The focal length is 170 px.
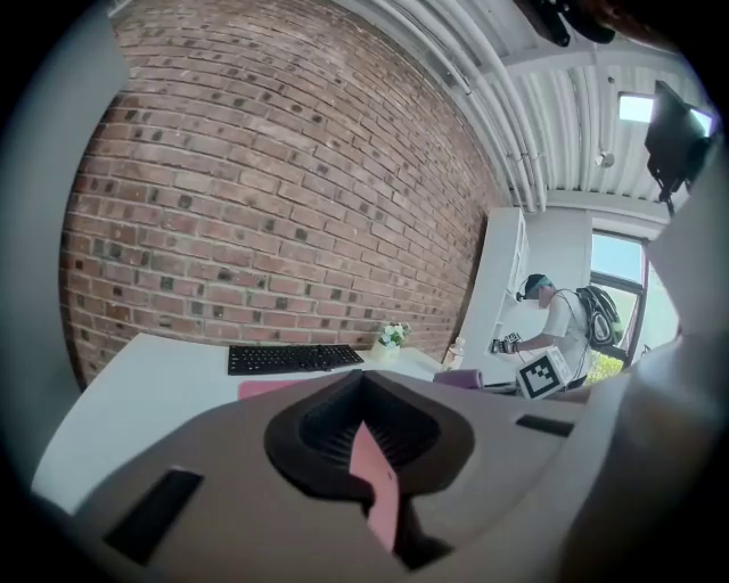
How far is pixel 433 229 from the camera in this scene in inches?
35.25

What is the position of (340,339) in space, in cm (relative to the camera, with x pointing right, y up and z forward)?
(-9.5, -21.4, 70.6)

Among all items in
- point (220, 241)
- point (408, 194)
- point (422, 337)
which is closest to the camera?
point (220, 241)

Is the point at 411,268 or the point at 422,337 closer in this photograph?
the point at 411,268

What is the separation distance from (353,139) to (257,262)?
1.864ft

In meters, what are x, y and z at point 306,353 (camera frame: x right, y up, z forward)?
(-0.188, -0.218, 0.548)

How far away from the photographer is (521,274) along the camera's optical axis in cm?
143.9

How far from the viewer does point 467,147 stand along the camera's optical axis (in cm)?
97.0

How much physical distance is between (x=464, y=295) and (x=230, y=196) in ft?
5.16

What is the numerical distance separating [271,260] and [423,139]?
0.96 metres

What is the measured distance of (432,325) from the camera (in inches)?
43.72

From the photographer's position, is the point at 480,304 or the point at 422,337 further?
the point at 480,304

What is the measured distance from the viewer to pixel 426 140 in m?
0.73

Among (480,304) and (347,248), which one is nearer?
(347,248)

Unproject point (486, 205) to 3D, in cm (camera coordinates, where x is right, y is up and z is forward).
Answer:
(115.0, 77.8, 129.4)

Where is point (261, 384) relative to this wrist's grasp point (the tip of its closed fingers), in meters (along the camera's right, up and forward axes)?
(-0.260, -0.184, 0.252)

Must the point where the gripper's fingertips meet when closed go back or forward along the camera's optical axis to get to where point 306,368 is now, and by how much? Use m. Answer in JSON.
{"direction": "forward", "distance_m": 0.365}

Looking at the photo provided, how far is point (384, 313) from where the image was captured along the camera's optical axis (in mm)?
819

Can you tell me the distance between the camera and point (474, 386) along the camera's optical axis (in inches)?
11.37

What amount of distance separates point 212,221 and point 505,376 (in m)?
1.75

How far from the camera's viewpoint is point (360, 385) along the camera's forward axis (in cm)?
9.9

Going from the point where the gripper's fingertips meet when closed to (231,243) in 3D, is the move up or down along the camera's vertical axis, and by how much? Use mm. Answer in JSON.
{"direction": "up", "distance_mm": 187}

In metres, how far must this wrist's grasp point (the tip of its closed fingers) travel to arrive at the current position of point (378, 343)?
0.61

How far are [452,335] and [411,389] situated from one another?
153.6 cm

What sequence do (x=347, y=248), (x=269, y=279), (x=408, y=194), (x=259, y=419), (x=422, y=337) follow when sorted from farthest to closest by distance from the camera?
(x=422, y=337), (x=408, y=194), (x=347, y=248), (x=269, y=279), (x=259, y=419)

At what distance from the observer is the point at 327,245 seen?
58.4 centimetres

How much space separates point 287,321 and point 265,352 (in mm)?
128
